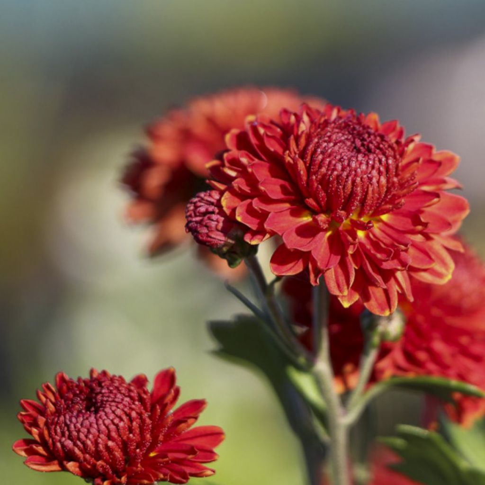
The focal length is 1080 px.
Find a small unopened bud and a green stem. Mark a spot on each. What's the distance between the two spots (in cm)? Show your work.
Small unopened bud: at (216, 228), depth: about 19.9 cm
Green stem: at (277, 314), depth: about 20.6 cm
Difference across the image: about 2.0 cm
Depth difference = 20.6 - 19.9 = 0.7 cm
Total distance = sqrt(difference across the image^2 + depth difference^2) = sqrt(2.0^2 + 0.7^2) = 2.1 cm
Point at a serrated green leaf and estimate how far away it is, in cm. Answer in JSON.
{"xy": [272, 366], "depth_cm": 24.3}
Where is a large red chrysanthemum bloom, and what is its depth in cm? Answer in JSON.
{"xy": [344, 201], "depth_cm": 20.0}
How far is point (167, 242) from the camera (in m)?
0.303
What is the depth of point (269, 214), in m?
0.195
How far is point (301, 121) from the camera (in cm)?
20.4
